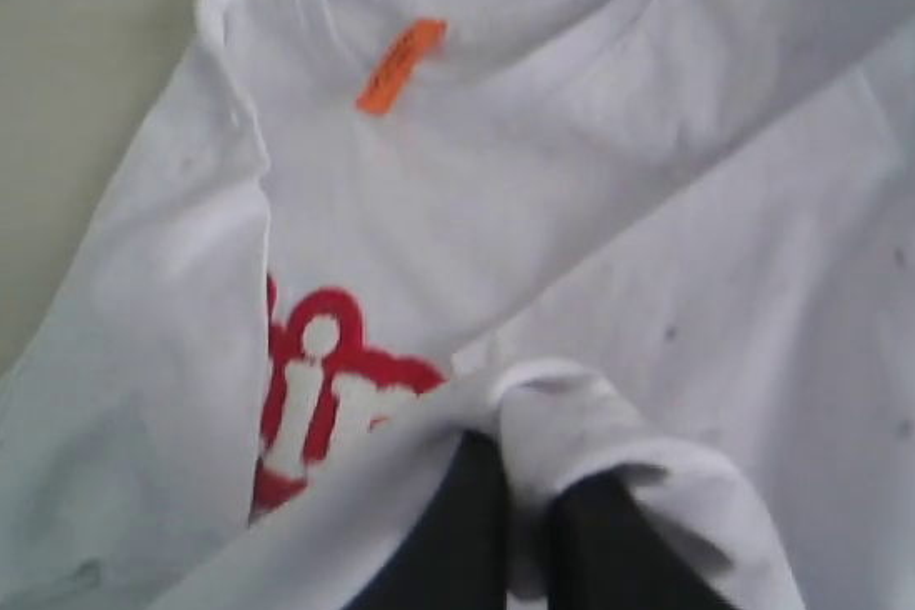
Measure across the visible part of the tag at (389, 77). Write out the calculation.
Physical span: about 4.9 cm
Endpoints: (365, 110), (435, 19)
Span in pixels = sqrt((435 - 365)^2 + (110 - 19)^2) = 115 px
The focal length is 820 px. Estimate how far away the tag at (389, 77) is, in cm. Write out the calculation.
Distance = focal length * physical span / span in pixels = 820 * 4.9 / 115 = 34.9 cm
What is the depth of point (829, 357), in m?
0.245
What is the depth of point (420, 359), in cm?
30.8
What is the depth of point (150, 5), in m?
0.449
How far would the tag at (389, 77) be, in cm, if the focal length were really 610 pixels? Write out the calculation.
Distance = focal length * physical span / span in pixels = 610 * 4.9 / 115 = 26.0 cm
